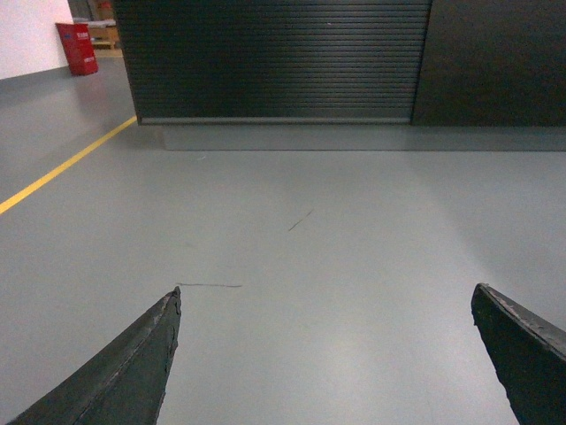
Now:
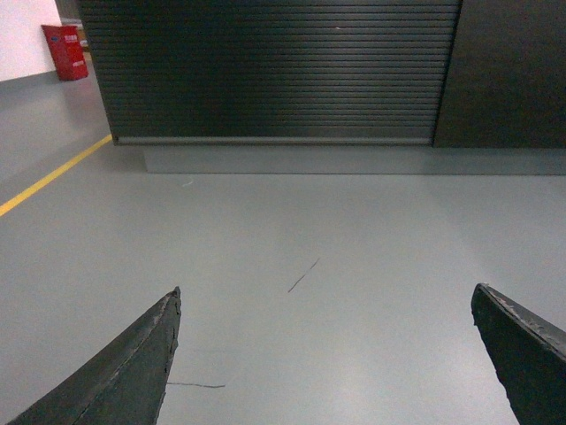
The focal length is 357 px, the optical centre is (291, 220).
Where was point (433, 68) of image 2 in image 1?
[410, 57]
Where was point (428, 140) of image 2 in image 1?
[407, 119]
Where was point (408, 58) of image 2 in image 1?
[389, 49]
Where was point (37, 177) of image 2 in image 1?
[70, 154]
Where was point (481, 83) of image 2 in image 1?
[451, 70]
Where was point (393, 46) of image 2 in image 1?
[376, 38]
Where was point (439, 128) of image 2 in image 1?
[417, 109]
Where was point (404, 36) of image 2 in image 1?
[385, 30]
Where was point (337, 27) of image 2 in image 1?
[329, 23]
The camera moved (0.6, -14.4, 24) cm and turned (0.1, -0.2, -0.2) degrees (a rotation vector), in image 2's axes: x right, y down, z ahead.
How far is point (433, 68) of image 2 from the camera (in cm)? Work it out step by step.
Same point in image 1: (410, 57)
Lens distortion: small
With the camera's turn undone = (410, 57) rotated by (-0.1, 0.2, 0.2) degrees = (412, 58)
Disparity in x = 412 - 433 = -21 px
Pixels from centre = 412 - 291 = 121 px
Depth = (focal length * move right - pixels from centre * move ahead) / disparity = (357 * 0.6 - 121 * 24) / (-21) = (214.2 - 2904) / (-21) = -2689.8 / (-21) = 128.1 cm
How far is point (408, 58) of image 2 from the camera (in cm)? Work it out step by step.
Same point in image 1: (389, 49)
Lens distortion: small
With the camera's turn undone = (389, 49) rotated by (-0.1, 0.2, 0.2) degrees = (391, 50)
Disparity in x = 391 - 408 = -17 px
Pixels from centre = 391 - 291 = 100 px
Depth = (focal length * move right - pixels from centre * move ahead) / disparity = (357 * 0.6 - 100 * 24) / (-17) = (214.2 - 2400) / (-17) = -2185.8 / (-17) = 128.6 cm
